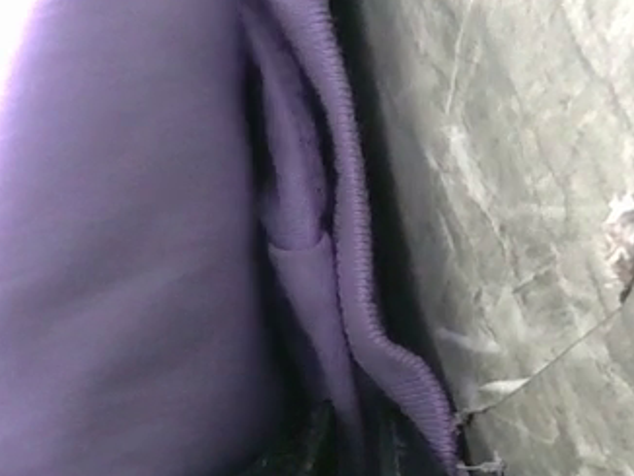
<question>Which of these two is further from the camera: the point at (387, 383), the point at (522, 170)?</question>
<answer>My answer is the point at (387, 383).</answer>
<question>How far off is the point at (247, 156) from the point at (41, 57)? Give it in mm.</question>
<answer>Looks like 33 mm.</answer>
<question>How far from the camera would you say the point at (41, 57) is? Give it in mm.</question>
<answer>It's about 99 mm away.</answer>
